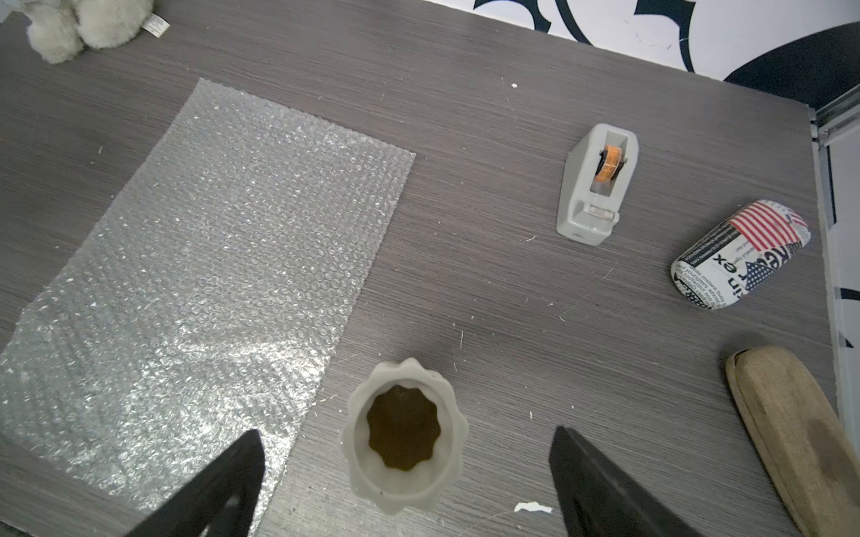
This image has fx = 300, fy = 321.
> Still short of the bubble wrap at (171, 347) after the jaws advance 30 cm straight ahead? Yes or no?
no
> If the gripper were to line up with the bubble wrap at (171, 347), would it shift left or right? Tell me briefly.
Left!
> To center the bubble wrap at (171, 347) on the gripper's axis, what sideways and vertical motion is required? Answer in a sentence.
You'd move 24.6 cm left and 11.1 cm down.
